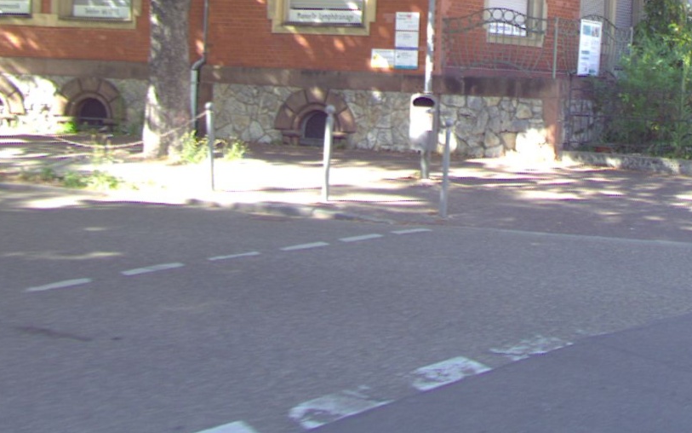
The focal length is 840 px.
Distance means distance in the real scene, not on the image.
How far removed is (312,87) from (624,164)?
5373 mm

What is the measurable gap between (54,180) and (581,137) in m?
8.03

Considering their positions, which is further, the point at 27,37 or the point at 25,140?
the point at 27,37

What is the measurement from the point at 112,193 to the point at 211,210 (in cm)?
162

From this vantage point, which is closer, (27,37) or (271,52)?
(271,52)

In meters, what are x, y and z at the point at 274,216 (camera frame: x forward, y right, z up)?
(8.86, -0.73, 0.02)

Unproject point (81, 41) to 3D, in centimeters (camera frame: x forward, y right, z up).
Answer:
(1586, -496, 317)

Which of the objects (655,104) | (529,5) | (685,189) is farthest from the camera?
(529,5)

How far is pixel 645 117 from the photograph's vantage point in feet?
43.1

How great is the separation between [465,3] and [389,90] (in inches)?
77.2

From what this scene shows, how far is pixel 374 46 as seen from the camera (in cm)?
1431

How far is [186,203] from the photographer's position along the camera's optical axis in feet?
30.2

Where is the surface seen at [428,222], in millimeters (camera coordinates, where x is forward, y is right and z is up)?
(8710, 847, -59)

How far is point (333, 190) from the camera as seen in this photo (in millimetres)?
10080

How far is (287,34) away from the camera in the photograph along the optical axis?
14.7 metres

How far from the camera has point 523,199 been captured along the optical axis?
32.8ft

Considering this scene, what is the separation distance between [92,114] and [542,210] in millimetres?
9962

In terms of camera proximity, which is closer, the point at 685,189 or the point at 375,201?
the point at 375,201

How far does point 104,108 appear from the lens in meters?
16.1

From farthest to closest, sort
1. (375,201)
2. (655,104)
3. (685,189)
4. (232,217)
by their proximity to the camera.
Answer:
(655,104), (685,189), (375,201), (232,217)

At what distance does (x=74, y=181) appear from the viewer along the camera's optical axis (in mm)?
10176

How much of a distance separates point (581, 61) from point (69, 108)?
9.41 metres

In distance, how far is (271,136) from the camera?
49.3 feet
